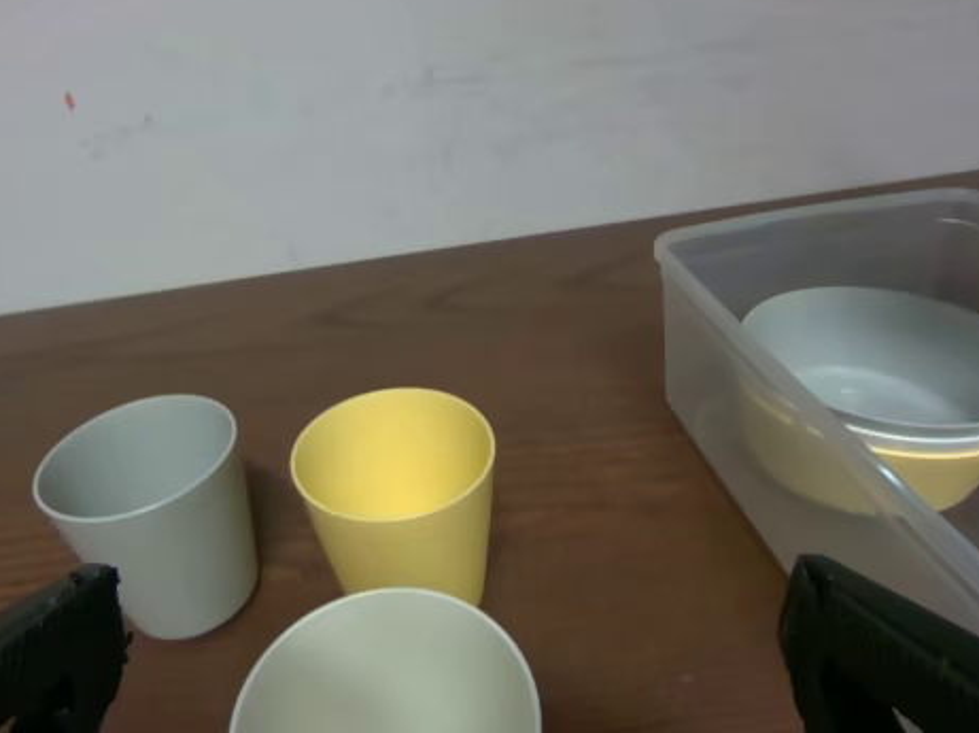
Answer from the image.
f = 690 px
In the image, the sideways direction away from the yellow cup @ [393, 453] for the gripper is right.
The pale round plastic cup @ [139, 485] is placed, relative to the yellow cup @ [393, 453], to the left in this shot.
